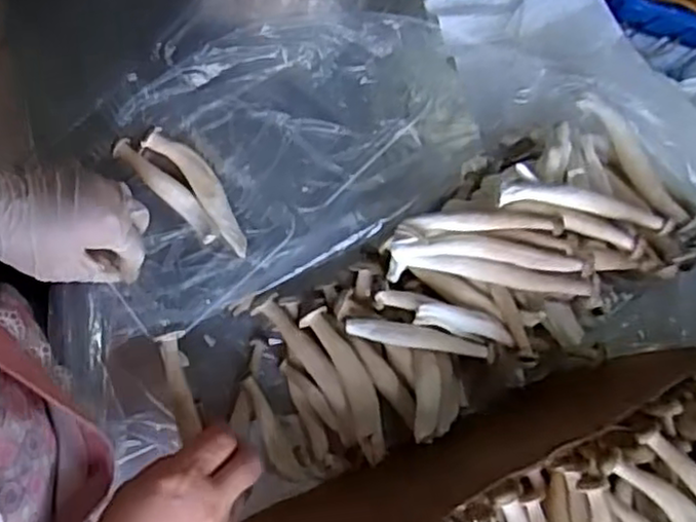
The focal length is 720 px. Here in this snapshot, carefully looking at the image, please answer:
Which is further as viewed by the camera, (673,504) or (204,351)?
(204,351)

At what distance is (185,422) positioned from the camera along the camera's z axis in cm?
47.7

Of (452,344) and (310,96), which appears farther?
(310,96)

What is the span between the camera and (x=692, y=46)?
2.028 feet

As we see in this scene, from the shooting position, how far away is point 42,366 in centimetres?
42.0

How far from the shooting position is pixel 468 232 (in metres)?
0.501

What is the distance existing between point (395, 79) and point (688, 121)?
21.0 centimetres

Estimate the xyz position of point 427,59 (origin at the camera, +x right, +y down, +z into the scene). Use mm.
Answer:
(59, -158, 565)

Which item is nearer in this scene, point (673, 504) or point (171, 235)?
point (673, 504)

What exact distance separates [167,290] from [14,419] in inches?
6.26

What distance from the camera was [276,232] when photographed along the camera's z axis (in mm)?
537

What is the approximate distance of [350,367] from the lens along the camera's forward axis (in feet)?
1.694

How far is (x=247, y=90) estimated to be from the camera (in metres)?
0.547

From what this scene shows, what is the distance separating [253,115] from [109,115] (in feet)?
0.365

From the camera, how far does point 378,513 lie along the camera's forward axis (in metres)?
0.458

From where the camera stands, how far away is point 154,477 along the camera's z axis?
425 millimetres

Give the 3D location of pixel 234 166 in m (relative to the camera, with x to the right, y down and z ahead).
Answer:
(-0.087, -0.071, 0.533)

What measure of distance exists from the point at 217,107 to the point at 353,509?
299mm

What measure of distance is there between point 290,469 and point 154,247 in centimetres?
18.8

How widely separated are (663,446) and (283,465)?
238 millimetres

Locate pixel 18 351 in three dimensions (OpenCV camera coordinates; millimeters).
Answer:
(-199, 56, 412)

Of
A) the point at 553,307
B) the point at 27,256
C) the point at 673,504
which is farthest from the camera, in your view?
the point at 553,307

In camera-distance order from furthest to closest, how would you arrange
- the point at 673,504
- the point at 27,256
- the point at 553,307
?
the point at 553,307 → the point at 673,504 → the point at 27,256
